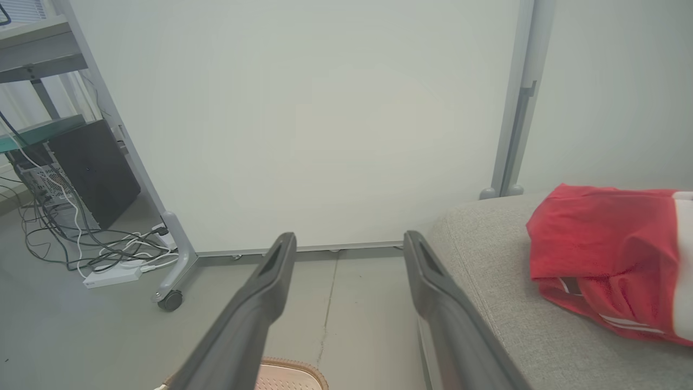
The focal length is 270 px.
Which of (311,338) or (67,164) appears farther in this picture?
(67,164)

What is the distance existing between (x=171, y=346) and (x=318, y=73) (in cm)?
77.9

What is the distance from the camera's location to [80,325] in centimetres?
77.1

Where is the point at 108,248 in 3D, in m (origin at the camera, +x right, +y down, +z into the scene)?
(-1.020, 0.135, 1.112)

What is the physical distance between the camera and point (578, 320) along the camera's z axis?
23.8 cm

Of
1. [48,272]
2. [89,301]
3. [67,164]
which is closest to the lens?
[89,301]

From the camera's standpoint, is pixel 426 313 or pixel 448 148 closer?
pixel 426 313

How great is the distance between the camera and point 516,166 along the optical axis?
0.70 metres

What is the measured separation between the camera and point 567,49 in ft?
1.83

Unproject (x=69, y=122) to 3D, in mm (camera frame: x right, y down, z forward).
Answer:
(-1364, -465, 1248)

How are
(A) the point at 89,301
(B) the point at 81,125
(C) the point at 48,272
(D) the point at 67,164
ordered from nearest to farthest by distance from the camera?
(A) the point at 89,301
(C) the point at 48,272
(D) the point at 67,164
(B) the point at 81,125

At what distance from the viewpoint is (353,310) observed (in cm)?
72.6

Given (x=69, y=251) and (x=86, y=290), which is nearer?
(x=86, y=290)

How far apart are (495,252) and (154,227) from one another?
1.39m

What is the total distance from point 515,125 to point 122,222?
1.78 metres

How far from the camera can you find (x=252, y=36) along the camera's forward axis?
57.2cm

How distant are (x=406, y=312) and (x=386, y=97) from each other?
546 millimetres

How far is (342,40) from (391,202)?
42.1 cm

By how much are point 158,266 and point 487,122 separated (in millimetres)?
1184

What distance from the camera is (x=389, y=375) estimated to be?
570mm

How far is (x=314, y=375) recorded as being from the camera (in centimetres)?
43.2

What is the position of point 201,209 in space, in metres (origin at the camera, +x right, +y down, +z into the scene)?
(-0.445, -0.023, 0.810)

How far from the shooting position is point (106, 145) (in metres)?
1.45
